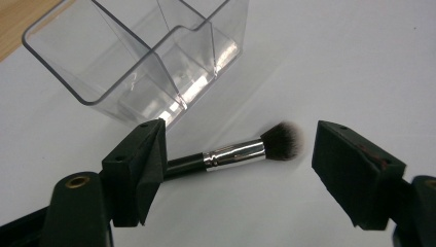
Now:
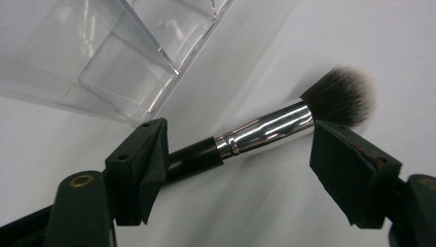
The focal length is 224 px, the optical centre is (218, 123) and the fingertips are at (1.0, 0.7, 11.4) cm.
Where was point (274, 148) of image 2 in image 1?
[240, 166]
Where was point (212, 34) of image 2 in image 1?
[212, 85]
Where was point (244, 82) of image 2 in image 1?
[228, 121]
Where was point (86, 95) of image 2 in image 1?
[122, 112]
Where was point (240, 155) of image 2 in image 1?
[217, 167]
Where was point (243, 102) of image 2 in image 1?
[225, 134]
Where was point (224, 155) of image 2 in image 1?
[208, 165]
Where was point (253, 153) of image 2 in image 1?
[226, 167]
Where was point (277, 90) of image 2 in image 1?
[247, 129]
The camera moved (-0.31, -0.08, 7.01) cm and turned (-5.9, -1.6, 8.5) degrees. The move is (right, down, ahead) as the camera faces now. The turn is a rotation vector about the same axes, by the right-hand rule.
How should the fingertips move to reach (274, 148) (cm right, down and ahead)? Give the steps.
Match in image 1: (240, 166)
Lens distortion: small
With the camera's turn undone = (240, 166) rotated by (5.9, 1.6, -8.5) degrees = (250, 139)
Parallax in x = 250 − 274 = -24 px
Pixels from centre = 250 − 218 = 32 px
Depth = (focal length × move right − pixels from centre × move ahead) / parallax = (224 × (-0.31) − 32 × 7.01) / (-24) = (-69.44 − 224.32) / (-24) = -293.76 / (-24) = 12.2 cm
Right of the camera = (x − centre x) × depth / focal length = (274 − 218) × 12.2 / 224 = 3.0 cm
Down from the camera = (y − centre y) × depth / focal length = (148 − 123) × 12.2 / 224 = 1.4 cm
From the fingertips = (right, down, depth) − fingertips = (3.0, 1.4, 12.2) − (1.0, 0.7, 11.4) = (2.0, 0.7, 0.8) cm
Between the fingers? maybe
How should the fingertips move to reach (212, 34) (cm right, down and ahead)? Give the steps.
Match in image 1: (212, 85)
Lens distortion: small
With the camera's turn undone = (212, 85) rotated by (5.9, 1.6, -8.5) degrees = (211, 62)
Parallax in y = 62 − 34 = 28 px
Pixels from centre = 62 − 123 = -61 px
Depth = (focal length × move down − pixels from centre × move ahead) / parallax = (224 × (-0.08) − (-61) × 7.01) / 28 = (-17.92 − (-427.61)) / 28 = 409.69 / 28 = 14.6 cm
Right of the camera = (x − centre x) × depth / focal length = (212 − 218) × 14.6 / 224 = -0.4 cm
Down from the camera = (y − centre y) × depth / focal length = (34 − 123) × 14.6 / 224 = -5.8 cm
From the fingertips = (right, down, depth) − fingertips = (-0.4, -5.8, 14.6) − (1.0, 0.7, 11.4) = (-1.4, -6.5, 3.2) cm
Between the fingers? no
